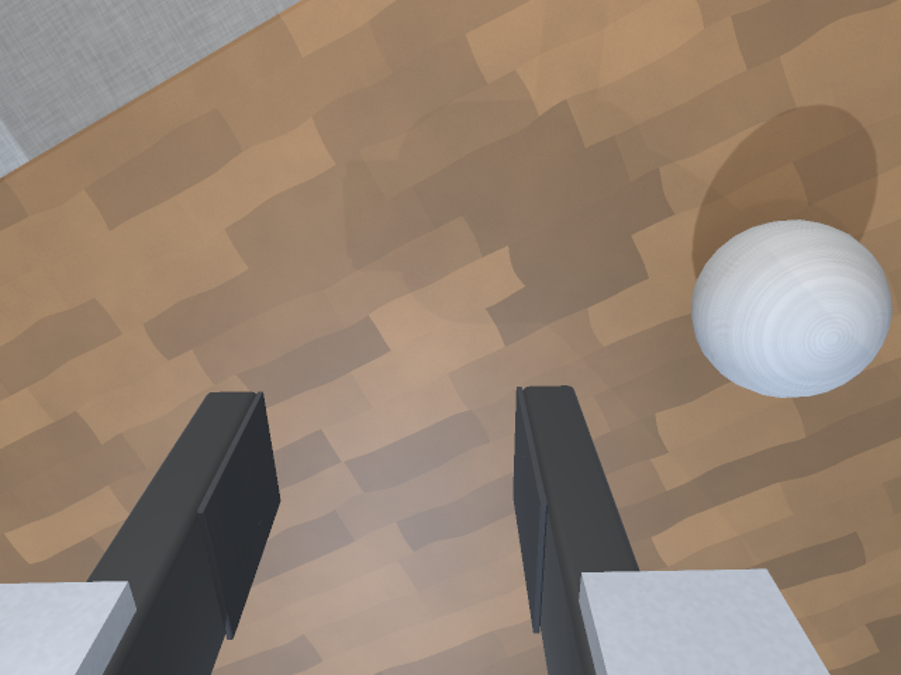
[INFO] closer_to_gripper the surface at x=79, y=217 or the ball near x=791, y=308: ball near x=791, y=308
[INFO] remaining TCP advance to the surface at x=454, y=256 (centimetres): 17
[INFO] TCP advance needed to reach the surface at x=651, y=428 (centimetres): 16
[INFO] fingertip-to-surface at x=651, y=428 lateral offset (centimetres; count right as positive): +10
